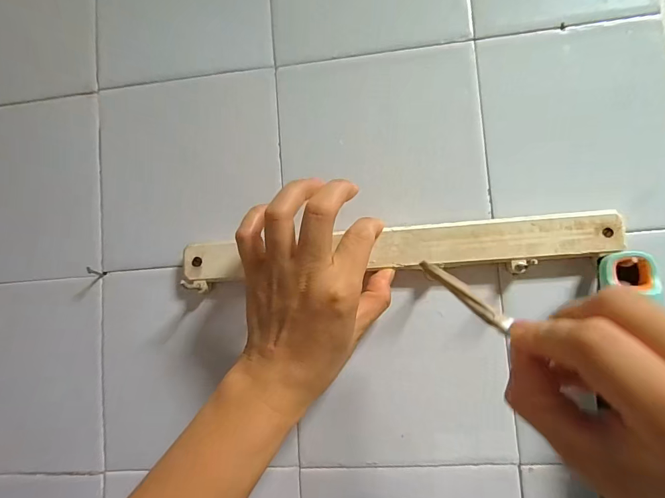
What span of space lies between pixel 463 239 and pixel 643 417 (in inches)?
6.22

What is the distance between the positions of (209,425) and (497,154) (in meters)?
0.27

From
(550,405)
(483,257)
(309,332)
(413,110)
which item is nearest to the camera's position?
(550,405)

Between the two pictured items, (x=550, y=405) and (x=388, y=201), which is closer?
(x=550, y=405)

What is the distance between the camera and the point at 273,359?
0.744ft

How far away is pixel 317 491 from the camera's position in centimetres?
27.7

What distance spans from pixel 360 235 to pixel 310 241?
3.8 centimetres

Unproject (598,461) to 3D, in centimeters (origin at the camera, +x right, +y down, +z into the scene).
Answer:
(10.0, 8.0, 14.2)

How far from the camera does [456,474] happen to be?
267mm

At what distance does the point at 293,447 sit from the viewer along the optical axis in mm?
279

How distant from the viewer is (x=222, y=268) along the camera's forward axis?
290 millimetres

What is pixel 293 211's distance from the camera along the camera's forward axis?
0.22 m

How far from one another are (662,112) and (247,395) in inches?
13.31

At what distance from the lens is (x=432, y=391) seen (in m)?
0.28

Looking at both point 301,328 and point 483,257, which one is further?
point 483,257

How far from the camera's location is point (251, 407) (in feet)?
0.71

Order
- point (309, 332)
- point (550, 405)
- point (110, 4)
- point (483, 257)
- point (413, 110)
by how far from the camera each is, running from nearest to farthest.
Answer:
point (550, 405), point (309, 332), point (483, 257), point (413, 110), point (110, 4)

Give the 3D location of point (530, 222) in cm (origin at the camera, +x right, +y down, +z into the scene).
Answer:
(13.6, -1.8, 26.0)

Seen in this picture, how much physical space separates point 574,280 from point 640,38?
0.18 m

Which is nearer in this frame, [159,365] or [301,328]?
[301,328]

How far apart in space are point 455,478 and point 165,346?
237mm

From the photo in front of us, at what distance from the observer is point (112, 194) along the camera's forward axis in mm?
320

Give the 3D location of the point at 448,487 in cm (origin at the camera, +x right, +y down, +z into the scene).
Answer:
(8.2, 17.0, 26.8)
